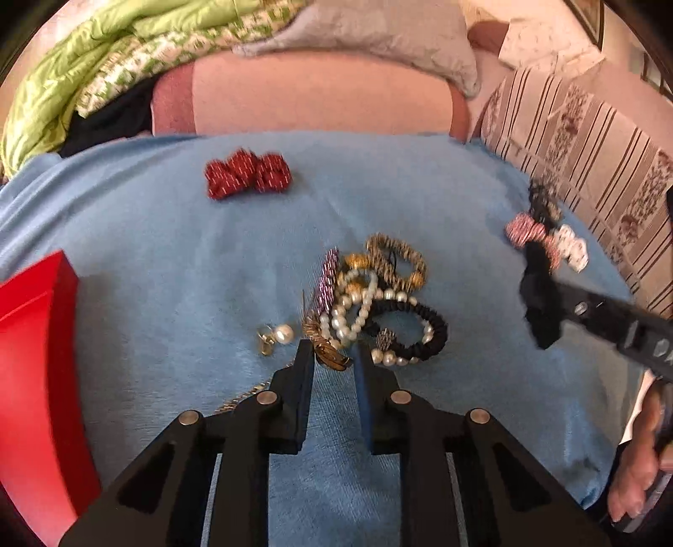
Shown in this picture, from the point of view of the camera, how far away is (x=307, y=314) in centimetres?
16.8

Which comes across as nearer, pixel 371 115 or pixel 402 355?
pixel 402 355

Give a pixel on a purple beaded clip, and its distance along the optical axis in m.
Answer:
[328,277], 0.187 m

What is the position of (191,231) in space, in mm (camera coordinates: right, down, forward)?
(-128, -44, 203)

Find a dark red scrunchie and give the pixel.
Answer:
[248,174]

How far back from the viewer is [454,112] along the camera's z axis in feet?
1.789

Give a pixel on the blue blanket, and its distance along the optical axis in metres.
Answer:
[168, 252], 0.183 metres

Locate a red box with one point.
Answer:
[33, 358]

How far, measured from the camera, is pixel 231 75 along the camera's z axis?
0.346 metres

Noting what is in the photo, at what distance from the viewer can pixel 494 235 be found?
0.284m

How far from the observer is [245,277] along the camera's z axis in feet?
0.593

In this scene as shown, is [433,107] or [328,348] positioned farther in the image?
[433,107]

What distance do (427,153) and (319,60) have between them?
299 millimetres

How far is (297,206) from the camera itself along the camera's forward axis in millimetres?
249

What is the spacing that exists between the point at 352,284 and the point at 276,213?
0.352ft

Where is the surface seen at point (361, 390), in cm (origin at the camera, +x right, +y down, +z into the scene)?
(1.0, 4.0, 8.8)

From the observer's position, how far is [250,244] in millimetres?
203

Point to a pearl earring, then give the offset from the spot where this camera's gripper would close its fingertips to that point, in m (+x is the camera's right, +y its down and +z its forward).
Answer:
(276, 334), offset (-0.035, -0.002, 0.021)

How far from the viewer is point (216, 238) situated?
20.2 cm

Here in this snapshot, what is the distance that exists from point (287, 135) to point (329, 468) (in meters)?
0.469

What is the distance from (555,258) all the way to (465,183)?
202 mm

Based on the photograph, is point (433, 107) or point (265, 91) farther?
point (433, 107)

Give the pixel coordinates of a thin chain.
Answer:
(231, 405)
